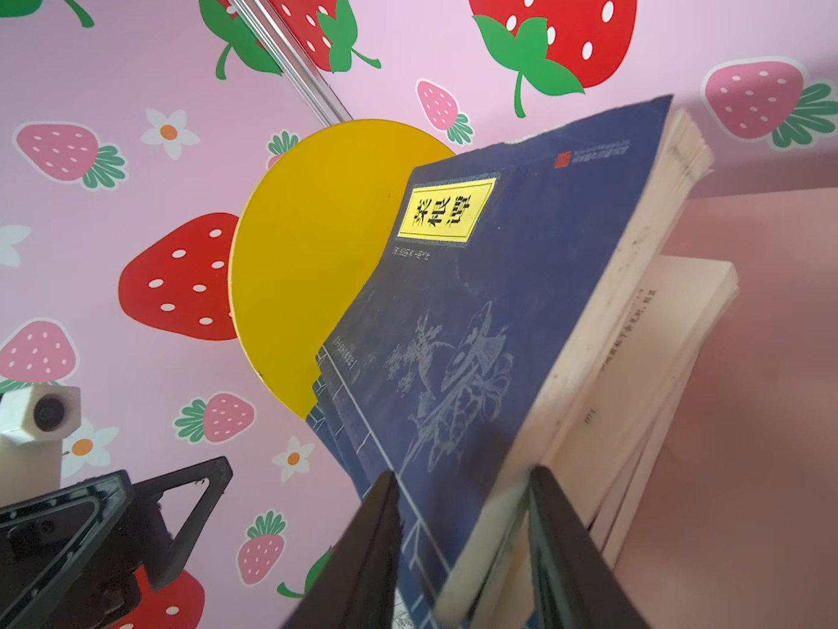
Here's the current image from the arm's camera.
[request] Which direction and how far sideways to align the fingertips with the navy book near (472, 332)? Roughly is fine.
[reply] 4 millimeters right
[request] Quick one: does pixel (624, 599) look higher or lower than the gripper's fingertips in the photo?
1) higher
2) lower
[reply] 2) lower
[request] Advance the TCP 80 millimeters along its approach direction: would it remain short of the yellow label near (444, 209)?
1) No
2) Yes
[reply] 2) Yes
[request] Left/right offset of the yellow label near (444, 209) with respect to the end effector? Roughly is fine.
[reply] 7 millimeters left
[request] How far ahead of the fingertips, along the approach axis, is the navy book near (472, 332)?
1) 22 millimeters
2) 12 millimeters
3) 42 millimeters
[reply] 3) 42 millimeters
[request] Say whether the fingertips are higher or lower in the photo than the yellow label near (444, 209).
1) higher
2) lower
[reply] 2) lower
